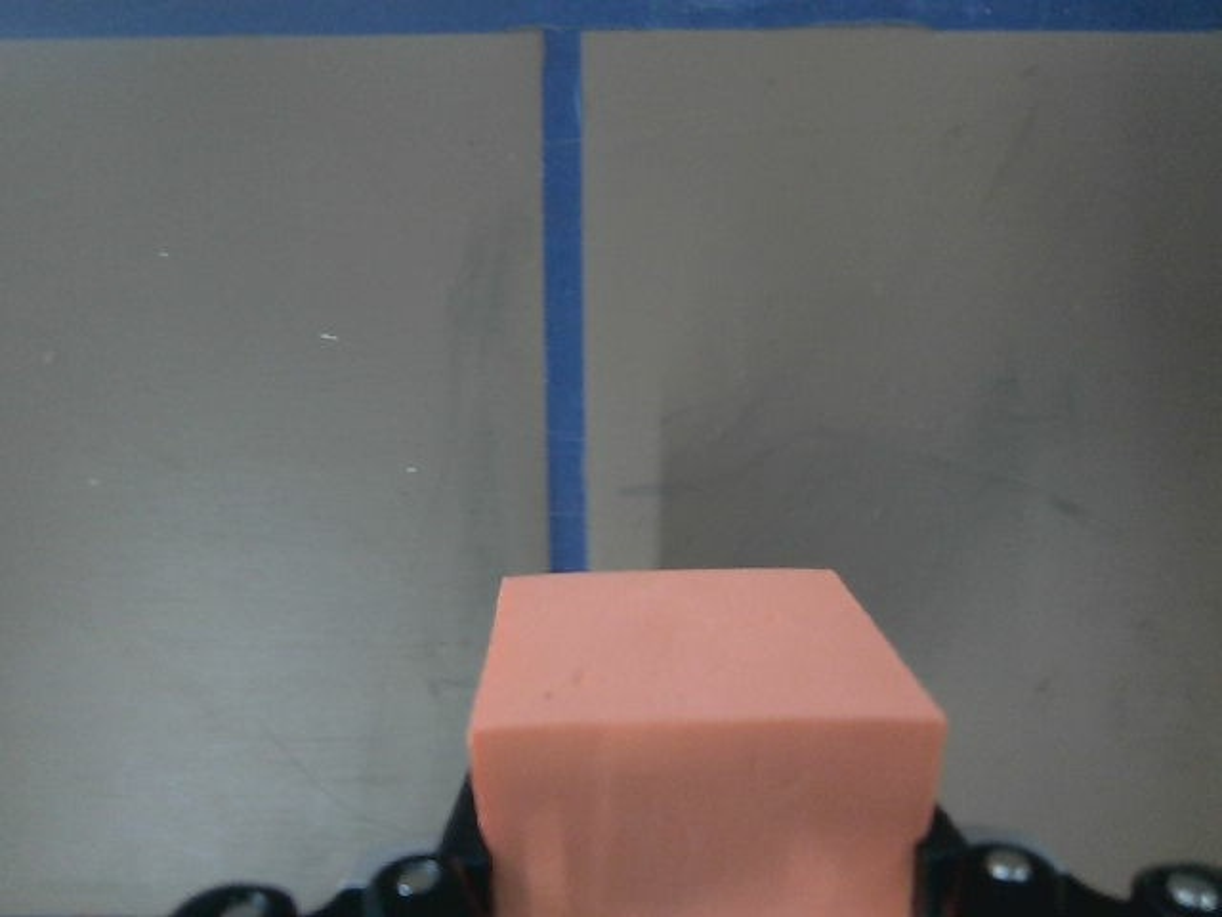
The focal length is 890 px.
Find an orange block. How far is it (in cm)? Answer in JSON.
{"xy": [707, 744], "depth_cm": 10.9}
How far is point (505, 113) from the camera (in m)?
0.221
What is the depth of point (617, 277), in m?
0.225
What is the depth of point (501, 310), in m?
0.226
